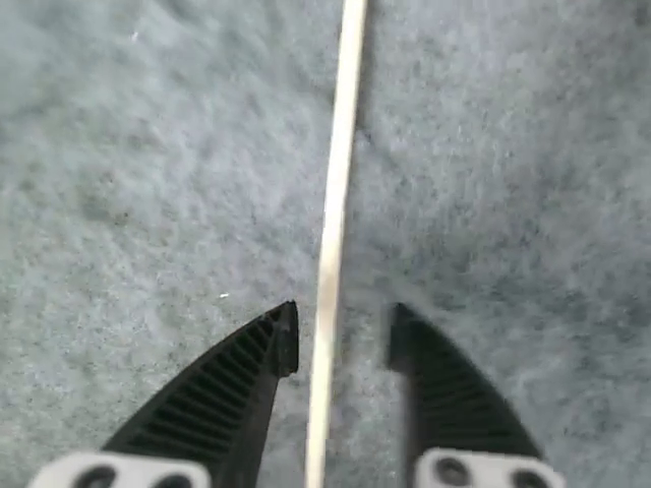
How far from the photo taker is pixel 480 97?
0.137 metres

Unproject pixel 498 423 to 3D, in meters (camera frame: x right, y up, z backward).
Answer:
(0.030, -0.034, -0.086)

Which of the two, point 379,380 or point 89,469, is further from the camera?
point 379,380

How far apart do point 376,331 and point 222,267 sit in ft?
0.181

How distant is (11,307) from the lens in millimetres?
149

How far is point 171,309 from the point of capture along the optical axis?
150 millimetres

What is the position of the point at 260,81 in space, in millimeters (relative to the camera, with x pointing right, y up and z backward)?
(-22, 47, -133)

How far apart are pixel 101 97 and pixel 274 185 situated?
55 millimetres

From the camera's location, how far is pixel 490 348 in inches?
6.15

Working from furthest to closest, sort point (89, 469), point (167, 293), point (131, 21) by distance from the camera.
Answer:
1. point (167, 293)
2. point (131, 21)
3. point (89, 469)

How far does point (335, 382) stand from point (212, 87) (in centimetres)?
10.2

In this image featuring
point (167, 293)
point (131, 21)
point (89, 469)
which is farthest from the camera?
point (167, 293)

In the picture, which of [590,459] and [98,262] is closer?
[98,262]

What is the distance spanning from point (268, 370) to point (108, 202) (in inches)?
3.01

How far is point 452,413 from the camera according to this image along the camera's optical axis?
8.9 cm

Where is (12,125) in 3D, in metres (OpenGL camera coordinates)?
(-0.095, 0.035, -0.135)

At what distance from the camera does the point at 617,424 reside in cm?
16.5

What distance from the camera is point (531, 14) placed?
0.131 m

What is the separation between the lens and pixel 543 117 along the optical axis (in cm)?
13.9

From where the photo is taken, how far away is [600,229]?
14.9cm

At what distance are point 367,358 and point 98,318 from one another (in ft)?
0.295

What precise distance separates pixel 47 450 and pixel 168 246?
3.52 inches

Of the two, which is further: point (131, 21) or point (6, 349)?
point (6, 349)
